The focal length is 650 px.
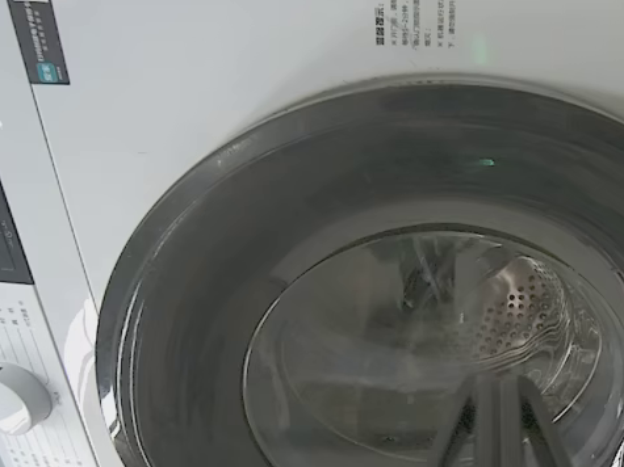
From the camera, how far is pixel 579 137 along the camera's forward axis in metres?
0.326

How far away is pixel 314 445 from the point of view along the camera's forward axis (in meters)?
0.527

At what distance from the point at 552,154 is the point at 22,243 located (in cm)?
33.8

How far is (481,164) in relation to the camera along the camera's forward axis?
349 mm

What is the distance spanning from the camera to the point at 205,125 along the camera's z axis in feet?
1.347

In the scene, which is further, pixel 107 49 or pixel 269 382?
pixel 269 382

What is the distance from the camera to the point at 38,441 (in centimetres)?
54.7

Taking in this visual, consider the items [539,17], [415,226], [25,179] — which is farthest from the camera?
[25,179]

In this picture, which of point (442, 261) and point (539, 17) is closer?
point (539, 17)

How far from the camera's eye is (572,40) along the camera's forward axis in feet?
1.149

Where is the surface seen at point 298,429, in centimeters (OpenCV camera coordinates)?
(-1.0, 15.4, 51.8)

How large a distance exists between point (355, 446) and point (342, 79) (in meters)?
0.307

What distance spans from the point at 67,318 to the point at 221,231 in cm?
15.8

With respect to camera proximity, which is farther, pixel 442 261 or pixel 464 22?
pixel 442 261

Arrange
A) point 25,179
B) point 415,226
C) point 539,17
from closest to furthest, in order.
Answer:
point 539,17
point 415,226
point 25,179

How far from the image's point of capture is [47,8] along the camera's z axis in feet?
1.317

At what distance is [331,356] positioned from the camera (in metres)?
0.504

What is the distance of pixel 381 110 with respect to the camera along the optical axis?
1.113 feet

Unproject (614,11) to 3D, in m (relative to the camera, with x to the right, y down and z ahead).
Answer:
(0.164, -0.124, 0.340)

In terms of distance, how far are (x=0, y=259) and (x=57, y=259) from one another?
0.038 meters

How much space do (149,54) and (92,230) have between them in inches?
4.77

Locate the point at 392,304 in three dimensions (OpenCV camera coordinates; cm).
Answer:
(6.0, 5.4, 49.0)

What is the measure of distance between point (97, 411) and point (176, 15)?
0.965ft
